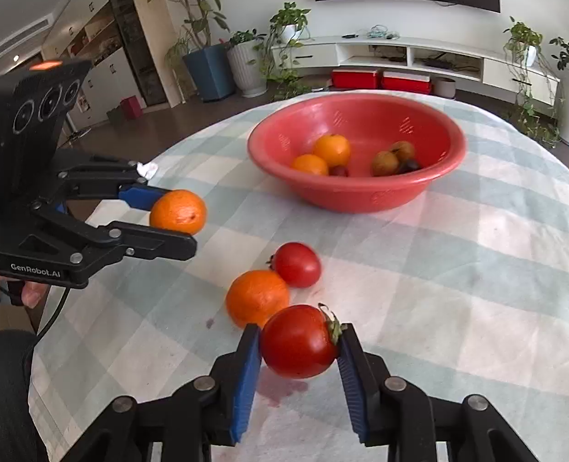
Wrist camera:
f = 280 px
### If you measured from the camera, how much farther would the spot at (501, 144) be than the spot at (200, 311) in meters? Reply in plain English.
About 0.090 m.

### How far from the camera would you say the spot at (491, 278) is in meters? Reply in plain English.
Looks like 0.159 m.

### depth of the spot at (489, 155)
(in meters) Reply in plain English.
0.268 m from the camera.

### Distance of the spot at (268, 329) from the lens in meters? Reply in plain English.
Around 0.112 m.

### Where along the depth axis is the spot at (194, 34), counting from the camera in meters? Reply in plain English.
Looks like 2.070 m.

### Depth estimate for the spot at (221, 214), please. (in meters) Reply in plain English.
It's 0.270 m away.

